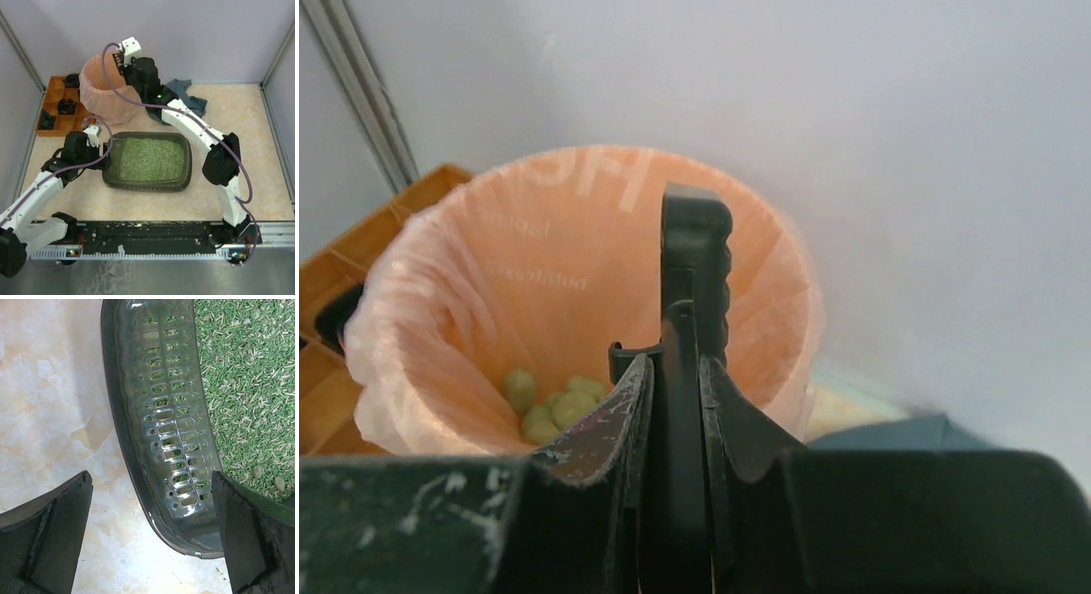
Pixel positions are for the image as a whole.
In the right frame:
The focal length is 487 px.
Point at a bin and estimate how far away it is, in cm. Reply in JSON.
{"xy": [486, 286], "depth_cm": 32.6}
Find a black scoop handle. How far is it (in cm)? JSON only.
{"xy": [695, 247], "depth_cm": 17.9}
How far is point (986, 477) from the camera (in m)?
0.034
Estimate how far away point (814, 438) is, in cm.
48.2
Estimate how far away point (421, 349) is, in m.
0.248
